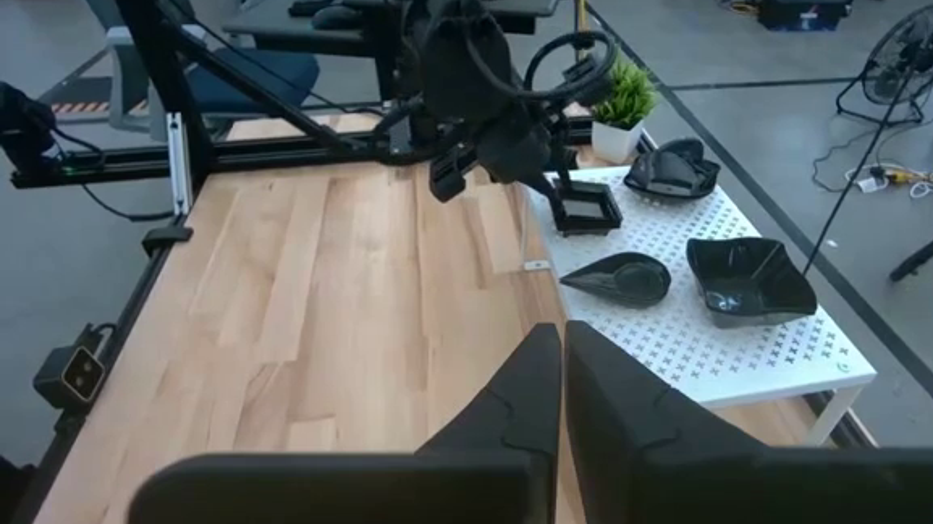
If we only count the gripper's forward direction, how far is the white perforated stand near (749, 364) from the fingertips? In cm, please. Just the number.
25.4
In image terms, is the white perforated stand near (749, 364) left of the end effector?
nope
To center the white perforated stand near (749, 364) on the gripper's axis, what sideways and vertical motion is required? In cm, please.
right by 17.2, then down by 16.8
